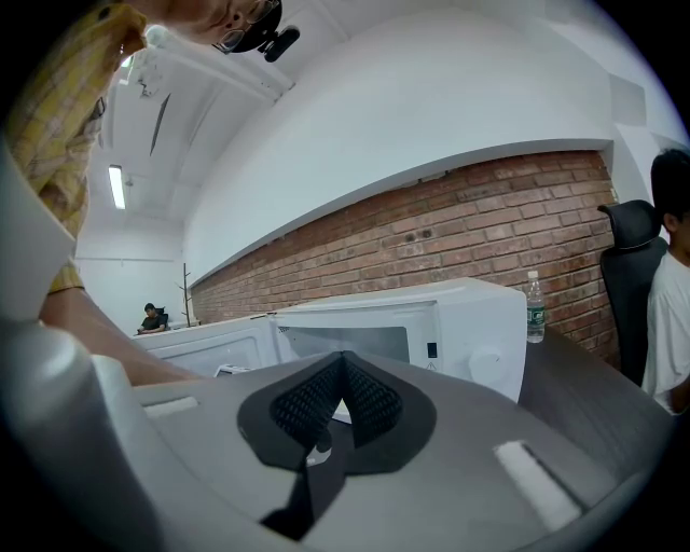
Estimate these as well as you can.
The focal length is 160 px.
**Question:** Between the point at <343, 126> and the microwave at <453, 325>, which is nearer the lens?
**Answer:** microwave at <453, 325>

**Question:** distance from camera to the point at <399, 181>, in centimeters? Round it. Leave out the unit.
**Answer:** 60

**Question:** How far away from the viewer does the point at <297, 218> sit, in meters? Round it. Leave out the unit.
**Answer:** 0.81

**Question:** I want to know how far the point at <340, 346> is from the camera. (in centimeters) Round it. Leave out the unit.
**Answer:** 55

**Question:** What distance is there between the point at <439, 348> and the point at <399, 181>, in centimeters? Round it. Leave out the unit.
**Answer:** 64

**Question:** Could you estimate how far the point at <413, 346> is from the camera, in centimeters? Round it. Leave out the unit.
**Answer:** 20

